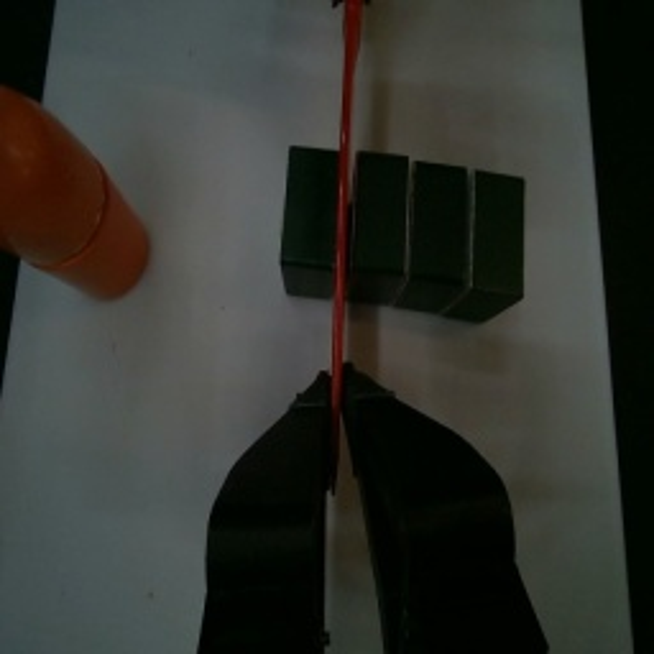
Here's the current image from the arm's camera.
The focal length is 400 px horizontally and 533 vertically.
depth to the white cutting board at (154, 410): 7 inches.
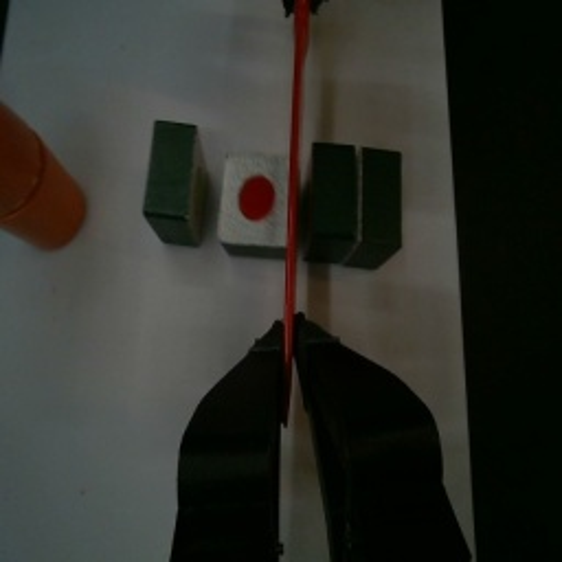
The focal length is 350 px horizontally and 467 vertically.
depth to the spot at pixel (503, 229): 8 inches.
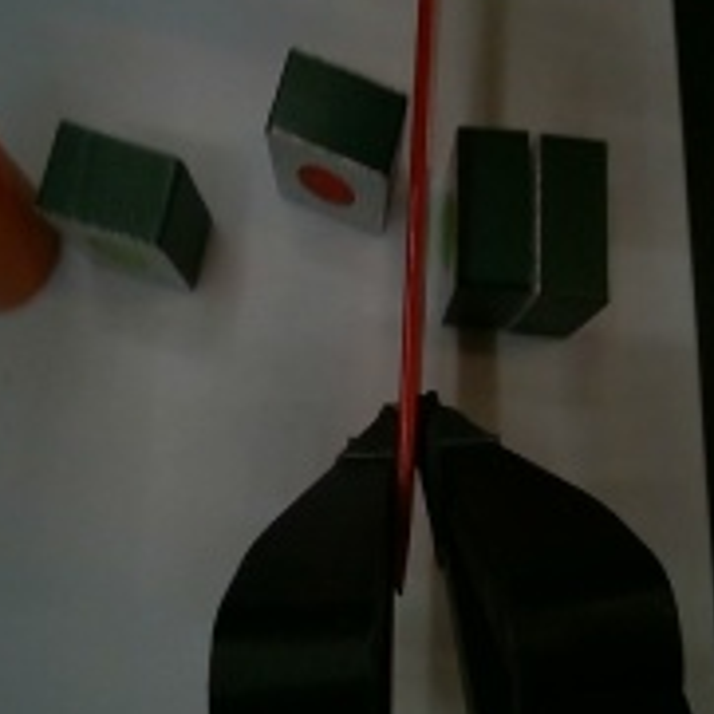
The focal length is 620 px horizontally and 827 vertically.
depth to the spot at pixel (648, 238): 8 inches.
